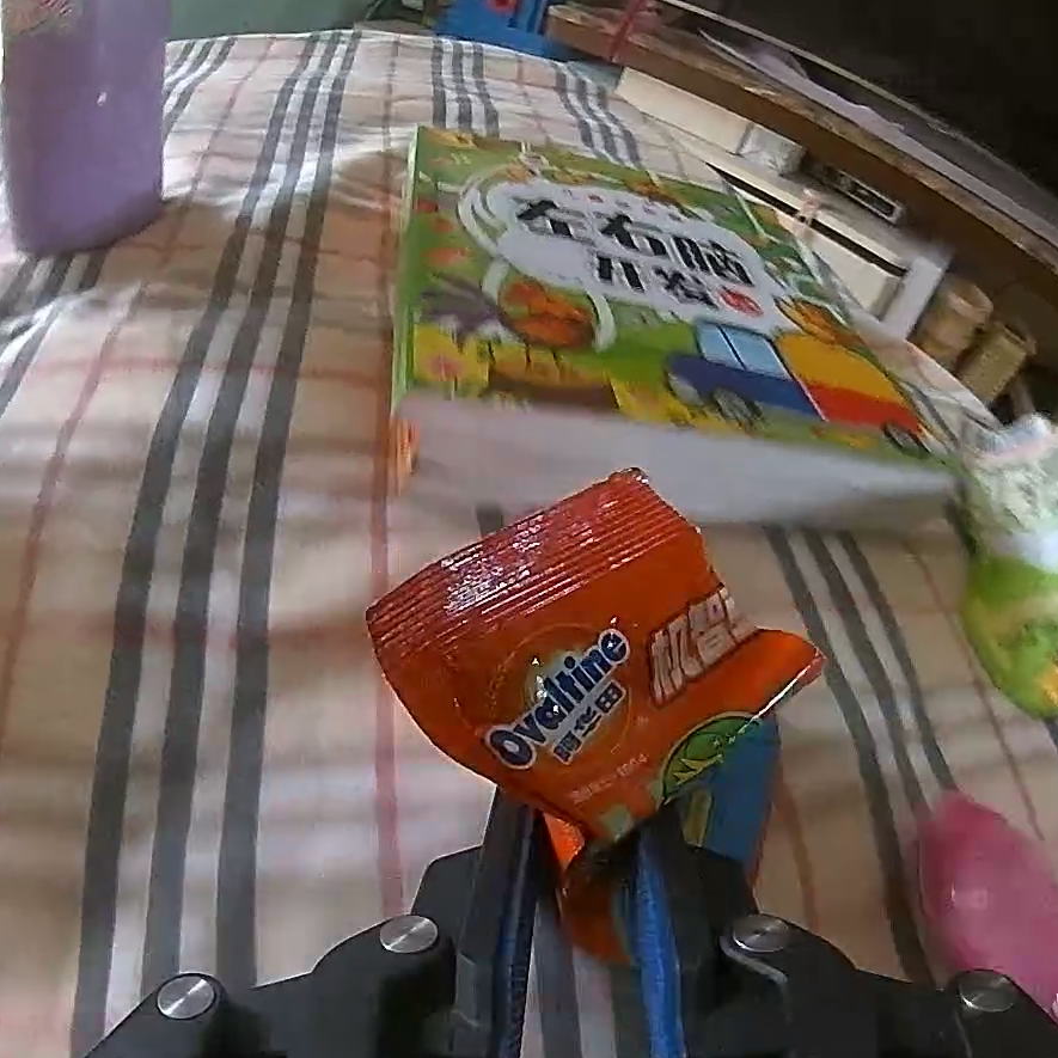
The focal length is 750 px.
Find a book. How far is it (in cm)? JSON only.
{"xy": [631, 324], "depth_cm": 17.8}
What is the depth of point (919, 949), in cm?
13.1
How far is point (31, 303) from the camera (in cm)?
16.2
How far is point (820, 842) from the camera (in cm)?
14.0
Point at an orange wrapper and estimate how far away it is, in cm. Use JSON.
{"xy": [575, 674], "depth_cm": 10.5}
